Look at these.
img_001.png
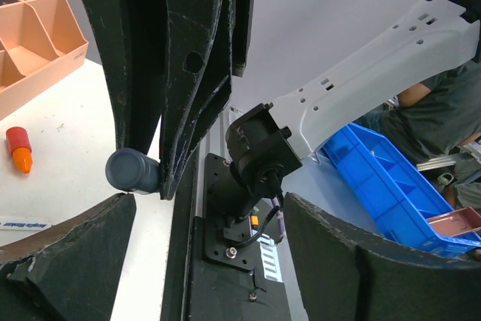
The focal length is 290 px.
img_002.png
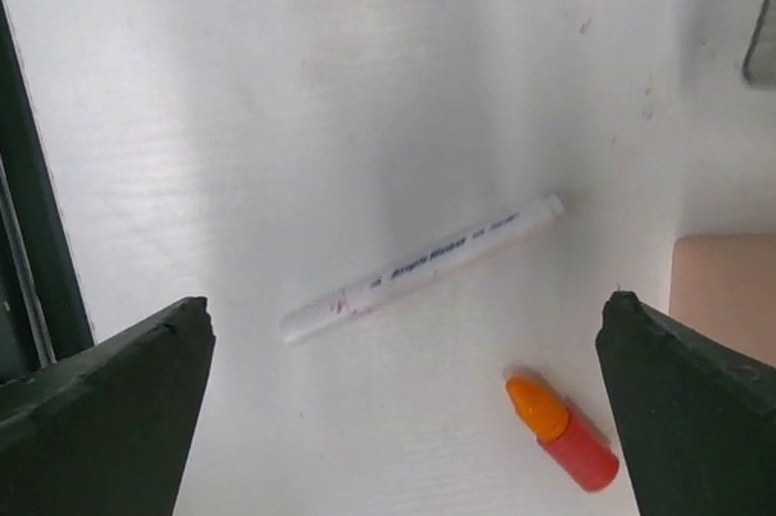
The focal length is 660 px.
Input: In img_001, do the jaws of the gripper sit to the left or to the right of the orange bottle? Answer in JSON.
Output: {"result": "right"}
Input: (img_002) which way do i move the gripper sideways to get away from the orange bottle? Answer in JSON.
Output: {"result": "left"}
